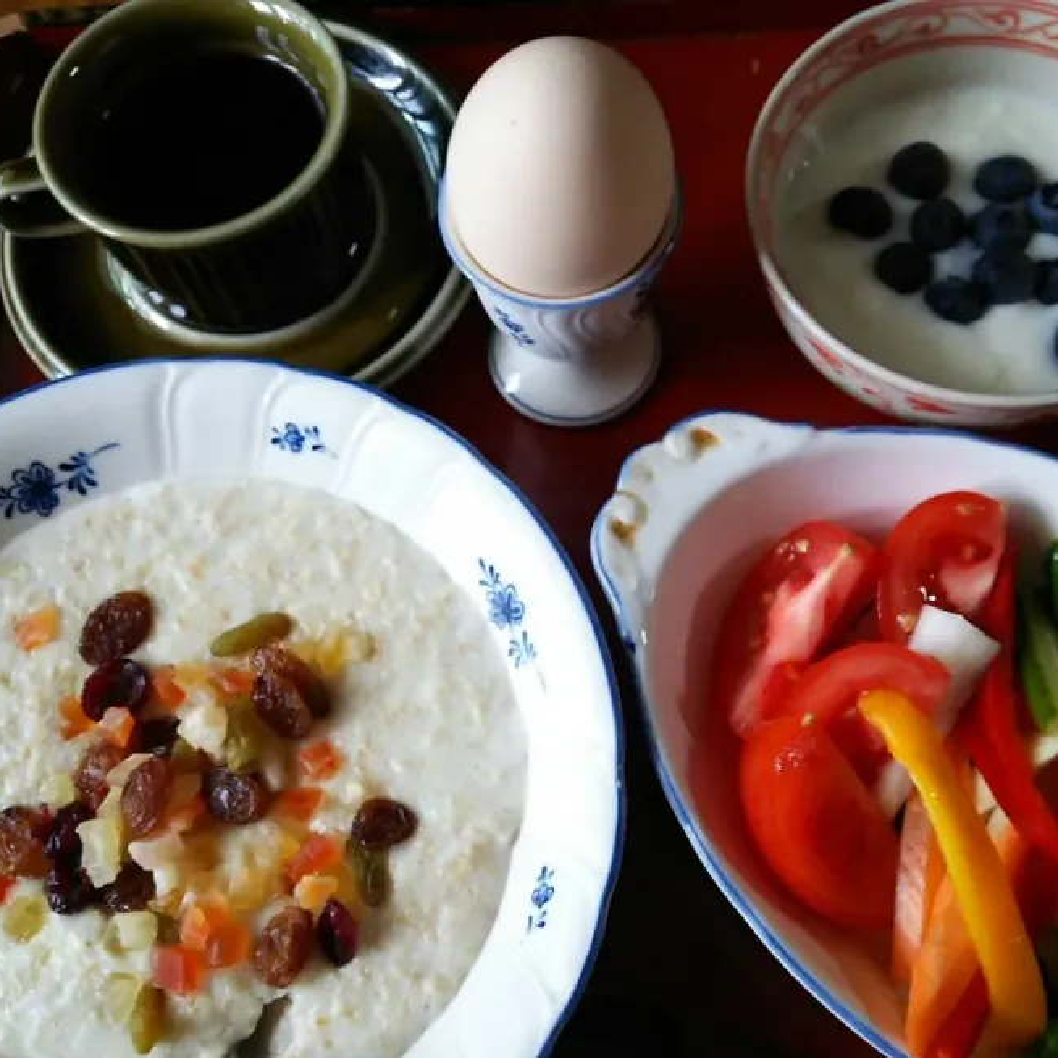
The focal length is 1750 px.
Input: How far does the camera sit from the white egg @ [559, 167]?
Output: 38.3 centimetres.
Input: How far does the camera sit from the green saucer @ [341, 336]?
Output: 45.4 centimetres.
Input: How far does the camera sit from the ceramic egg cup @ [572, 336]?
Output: 42.2 centimetres.
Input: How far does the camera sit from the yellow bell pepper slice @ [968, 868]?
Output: 35.2 centimetres.
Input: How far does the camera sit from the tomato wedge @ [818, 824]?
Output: 36.5 centimetres.
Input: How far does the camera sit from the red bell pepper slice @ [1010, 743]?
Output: 37.2 centimetres.
